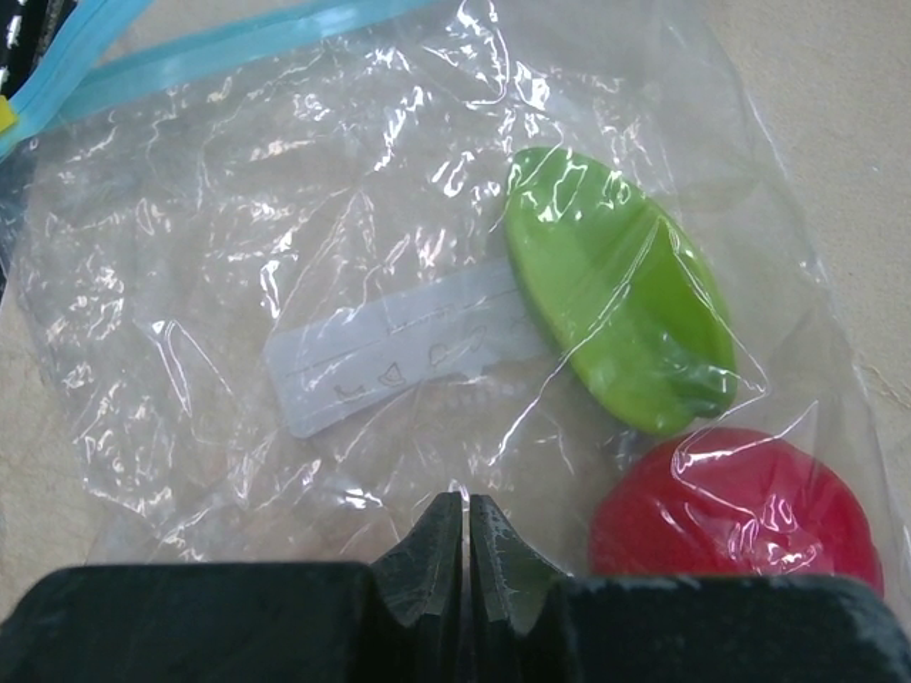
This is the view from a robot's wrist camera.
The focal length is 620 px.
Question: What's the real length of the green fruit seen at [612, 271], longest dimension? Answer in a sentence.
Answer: Measured along its longest side, the green fruit seen at [612, 271] is about 94 mm.

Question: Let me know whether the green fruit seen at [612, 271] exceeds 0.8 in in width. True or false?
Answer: true

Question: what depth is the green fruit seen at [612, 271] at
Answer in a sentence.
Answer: The green fruit seen at [612, 271] sits 169 mm from the camera.

